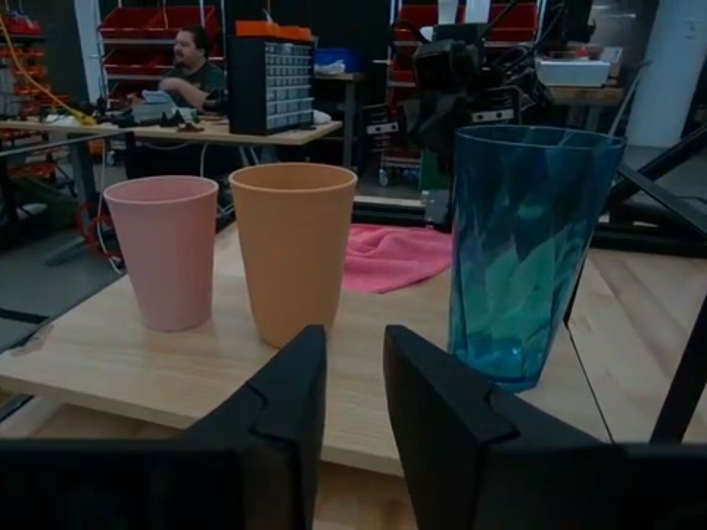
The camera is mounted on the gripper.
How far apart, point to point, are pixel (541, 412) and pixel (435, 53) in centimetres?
55.6
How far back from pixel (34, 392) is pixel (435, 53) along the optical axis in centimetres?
24.9
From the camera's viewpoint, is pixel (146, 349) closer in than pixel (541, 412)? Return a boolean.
False
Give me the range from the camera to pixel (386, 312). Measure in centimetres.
41.8
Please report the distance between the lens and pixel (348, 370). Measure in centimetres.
33.9
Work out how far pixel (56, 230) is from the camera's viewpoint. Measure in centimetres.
332.9
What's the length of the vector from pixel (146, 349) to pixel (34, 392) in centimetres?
7.6
